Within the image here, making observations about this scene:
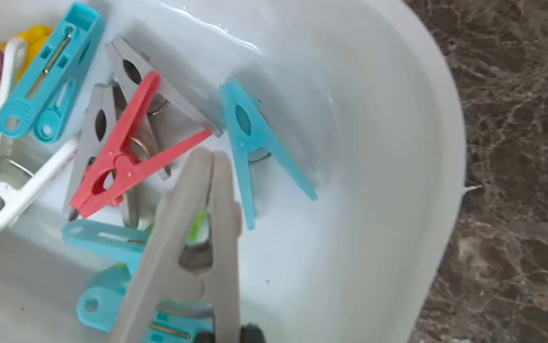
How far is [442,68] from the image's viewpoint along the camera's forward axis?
0.100m

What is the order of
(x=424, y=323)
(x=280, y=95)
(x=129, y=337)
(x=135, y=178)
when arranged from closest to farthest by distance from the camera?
(x=129, y=337)
(x=135, y=178)
(x=280, y=95)
(x=424, y=323)

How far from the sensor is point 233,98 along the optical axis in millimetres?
148

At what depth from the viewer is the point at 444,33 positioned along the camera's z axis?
0.164 metres

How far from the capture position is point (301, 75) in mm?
155

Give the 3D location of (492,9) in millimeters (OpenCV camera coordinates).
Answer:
(88, -63, 165)

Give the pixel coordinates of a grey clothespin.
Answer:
[174,255]

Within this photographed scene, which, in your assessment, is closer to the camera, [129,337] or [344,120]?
[129,337]

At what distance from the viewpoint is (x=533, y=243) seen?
0.583 feet

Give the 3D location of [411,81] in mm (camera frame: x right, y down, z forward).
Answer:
(35, -23, 105)

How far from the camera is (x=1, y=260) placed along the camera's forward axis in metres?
0.160

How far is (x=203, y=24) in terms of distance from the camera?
0.493ft

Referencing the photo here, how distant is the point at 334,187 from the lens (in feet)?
0.532

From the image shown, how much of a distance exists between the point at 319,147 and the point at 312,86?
24 millimetres

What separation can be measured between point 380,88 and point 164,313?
0.116 meters

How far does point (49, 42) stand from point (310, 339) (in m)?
0.143

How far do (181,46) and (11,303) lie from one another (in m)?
0.125

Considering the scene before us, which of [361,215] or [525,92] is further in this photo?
[525,92]
